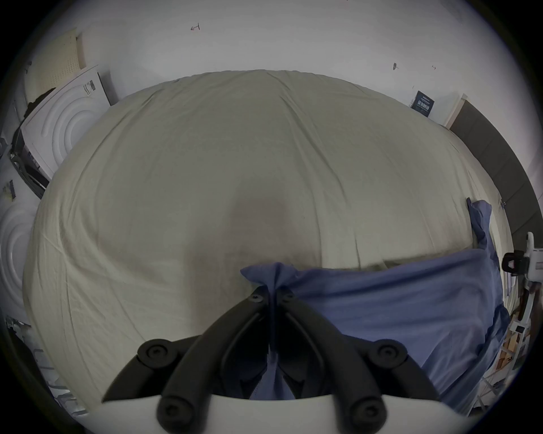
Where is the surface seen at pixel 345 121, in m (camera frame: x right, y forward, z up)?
(0.134, 0.238, 0.175)

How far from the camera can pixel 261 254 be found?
4.82 inches

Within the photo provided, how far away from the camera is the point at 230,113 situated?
230 millimetres

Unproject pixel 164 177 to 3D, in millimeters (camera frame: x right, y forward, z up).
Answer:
(-124, 156, 46)

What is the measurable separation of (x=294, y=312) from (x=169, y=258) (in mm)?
108

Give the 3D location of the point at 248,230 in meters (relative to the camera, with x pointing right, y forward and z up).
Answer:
(-0.019, 0.131, -0.011)

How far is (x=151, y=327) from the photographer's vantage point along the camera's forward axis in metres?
0.086

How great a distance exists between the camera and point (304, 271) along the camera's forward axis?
0.385 ft

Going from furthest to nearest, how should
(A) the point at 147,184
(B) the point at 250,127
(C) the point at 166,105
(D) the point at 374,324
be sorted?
(C) the point at 166,105 > (B) the point at 250,127 > (A) the point at 147,184 > (D) the point at 374,324

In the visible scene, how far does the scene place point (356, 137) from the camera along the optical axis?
0.696 feet

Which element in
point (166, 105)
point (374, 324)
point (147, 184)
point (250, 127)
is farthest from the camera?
point (166, 105)

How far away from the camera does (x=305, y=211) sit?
0.466 feet

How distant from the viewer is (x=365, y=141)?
0.210 m

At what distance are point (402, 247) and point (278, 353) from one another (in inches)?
5.87

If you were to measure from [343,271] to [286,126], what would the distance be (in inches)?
7.96

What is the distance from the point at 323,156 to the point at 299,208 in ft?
0.279

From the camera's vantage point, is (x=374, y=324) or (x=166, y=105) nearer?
(x=374, y=324)

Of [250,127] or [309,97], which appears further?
[309,97]

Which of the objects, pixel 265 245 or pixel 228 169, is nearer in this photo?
pixel 265 245

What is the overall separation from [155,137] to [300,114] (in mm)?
249

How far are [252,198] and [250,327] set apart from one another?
108 millimetres

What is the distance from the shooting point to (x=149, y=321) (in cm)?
8.8

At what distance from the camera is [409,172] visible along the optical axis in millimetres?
187
